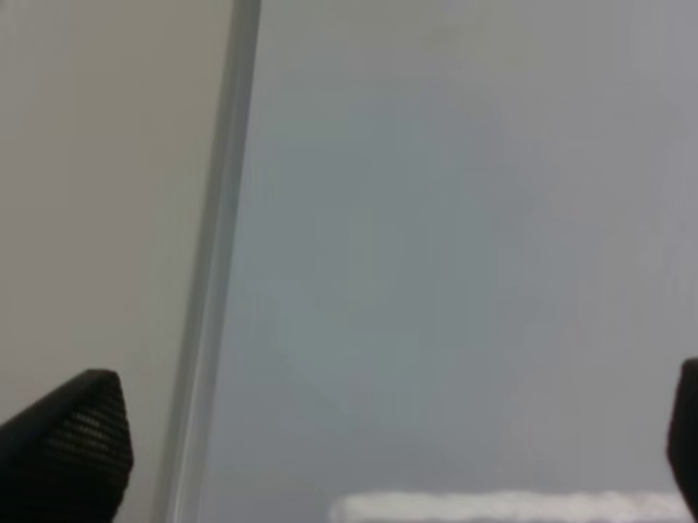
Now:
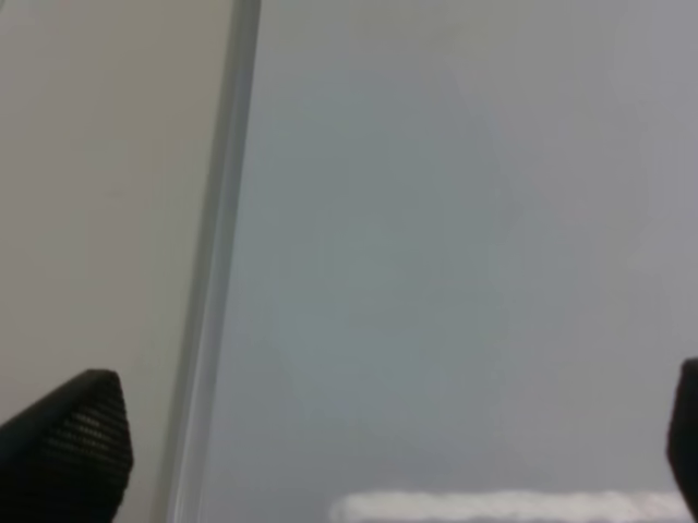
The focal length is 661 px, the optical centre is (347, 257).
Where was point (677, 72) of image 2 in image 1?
[678, 72]
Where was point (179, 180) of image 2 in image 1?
[179, 180]
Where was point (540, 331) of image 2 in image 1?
[540, 332]
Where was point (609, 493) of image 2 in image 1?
[608, 493]
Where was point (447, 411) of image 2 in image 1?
[447, 411]
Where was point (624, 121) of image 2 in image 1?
[624, 121]
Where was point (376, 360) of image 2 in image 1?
[376, 360]
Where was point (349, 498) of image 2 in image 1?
[348, 499]
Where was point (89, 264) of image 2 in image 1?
[89, 264]
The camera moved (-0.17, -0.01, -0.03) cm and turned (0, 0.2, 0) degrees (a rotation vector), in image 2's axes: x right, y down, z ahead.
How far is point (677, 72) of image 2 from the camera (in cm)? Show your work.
Same point in image 1: (678, 72)
Lens distortion: small
Corrected for the turn = (678, 72) rotated by (0, -0.2, 0) degrees = (675, 72)
Shift in x = 675 − 677 = -2 px, too small to triangulate
Depth ≈ 47.3 cm
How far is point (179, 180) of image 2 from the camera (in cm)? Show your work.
Same point in image 1: (179, 180)
Lens distortion: small
Corrected for the turn = (179, 180) rotated by (0, -0.2, 0) degrees = (177, 180)
Shift in x = 177 − 179 = -2 px, too small to triangulate
Depth ≈ 46.5 cm
